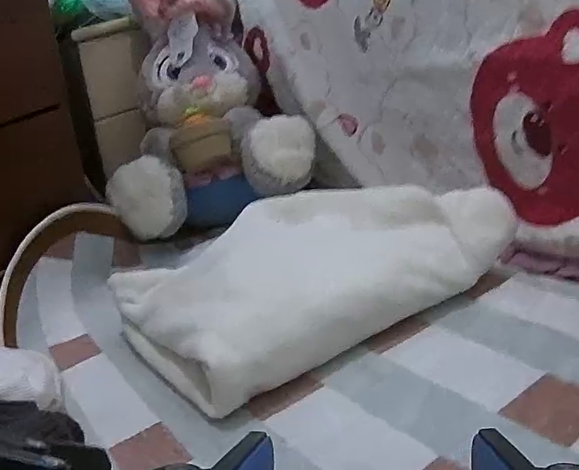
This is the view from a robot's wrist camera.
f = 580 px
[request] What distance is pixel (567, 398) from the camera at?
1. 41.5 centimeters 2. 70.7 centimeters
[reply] 1.
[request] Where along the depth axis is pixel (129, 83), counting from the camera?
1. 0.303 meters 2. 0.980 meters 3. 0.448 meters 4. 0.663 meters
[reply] 2.
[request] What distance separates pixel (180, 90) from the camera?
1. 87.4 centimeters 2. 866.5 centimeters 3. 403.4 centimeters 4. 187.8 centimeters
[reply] 1.
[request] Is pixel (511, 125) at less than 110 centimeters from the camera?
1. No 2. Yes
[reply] 2.
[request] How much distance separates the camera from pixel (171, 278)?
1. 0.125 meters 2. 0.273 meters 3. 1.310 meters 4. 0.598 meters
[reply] 4.
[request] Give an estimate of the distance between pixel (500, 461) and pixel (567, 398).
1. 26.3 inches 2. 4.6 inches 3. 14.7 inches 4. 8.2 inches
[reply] 3.
